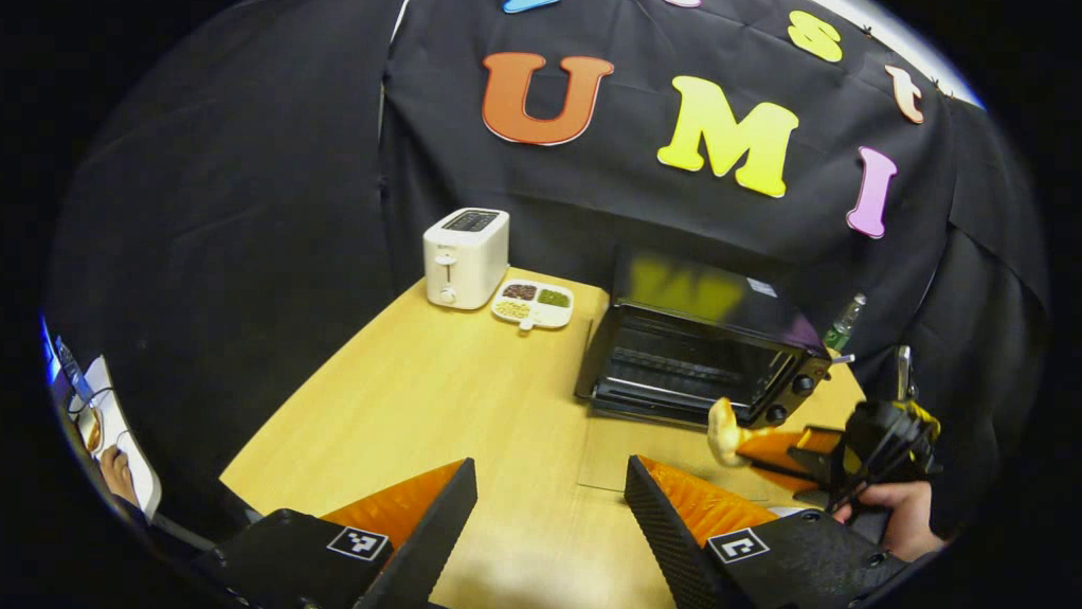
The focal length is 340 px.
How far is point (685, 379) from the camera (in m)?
0.474
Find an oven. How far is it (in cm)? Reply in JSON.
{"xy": [701, 352], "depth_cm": 51.3}
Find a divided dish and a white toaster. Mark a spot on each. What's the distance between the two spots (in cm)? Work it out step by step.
Divided dish: at (534, 304), depth ≈ 62.1 cm
White toaster: at (465, 256), depth ≈ 52.3 cm
Gap in the image plane ≈ 13.4 cm
Depth gap = 62.1 − 52.3 = 9.8 cm
Total distance = √(gap in the image plane² + depth gap²) = √(13.4² + 9.8²) = 16.6 cm
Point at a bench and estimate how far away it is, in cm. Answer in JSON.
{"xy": [436, 389], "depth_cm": 43.1}
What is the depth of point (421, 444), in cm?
35.5
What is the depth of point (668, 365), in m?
0.490
